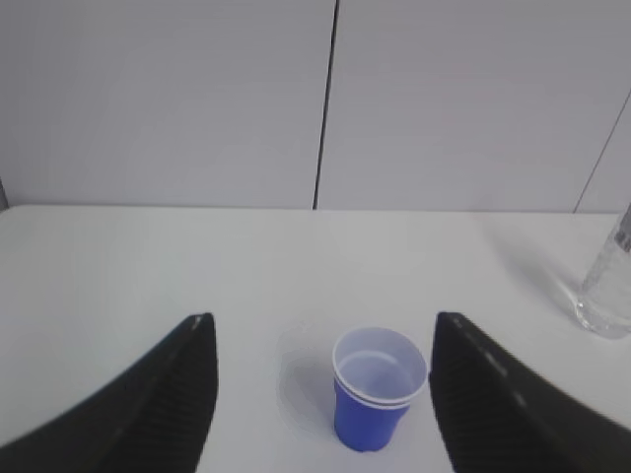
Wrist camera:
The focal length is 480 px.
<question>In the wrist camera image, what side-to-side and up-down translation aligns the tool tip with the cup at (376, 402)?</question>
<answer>The horizontal and vertical correction to target the cup at (376, 402) is 3.8 cm right and 16.6 cm down.</answer>
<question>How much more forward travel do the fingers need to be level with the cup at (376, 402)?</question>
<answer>Measured along the approach axis, the fingertips are short of the cup at (376, 402) by 16.8 cm.</answer>
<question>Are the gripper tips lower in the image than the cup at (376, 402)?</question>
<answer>No.</answer>
